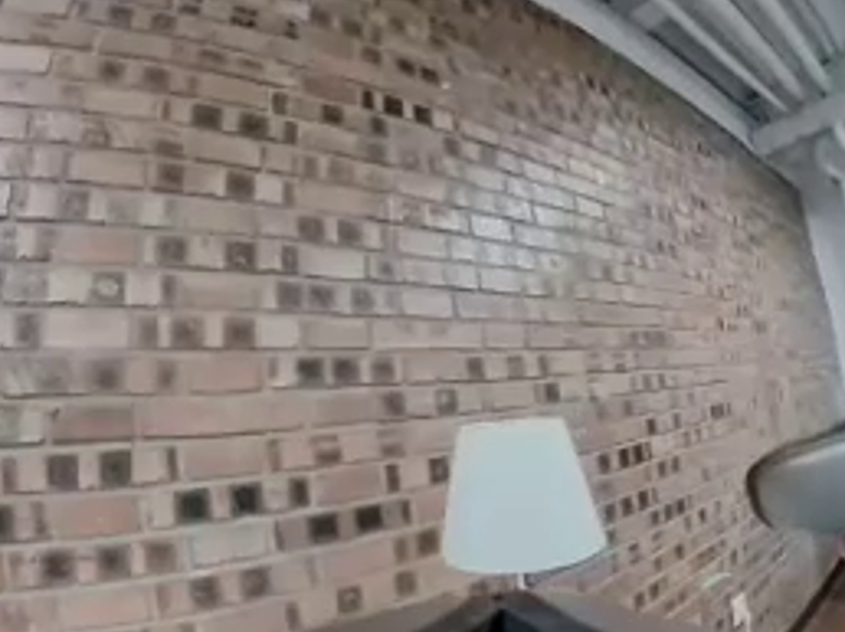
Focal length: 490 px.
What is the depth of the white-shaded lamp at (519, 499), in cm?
59.0
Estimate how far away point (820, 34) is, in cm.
201.0
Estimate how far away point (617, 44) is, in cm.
153.1
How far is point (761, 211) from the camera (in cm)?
214.9
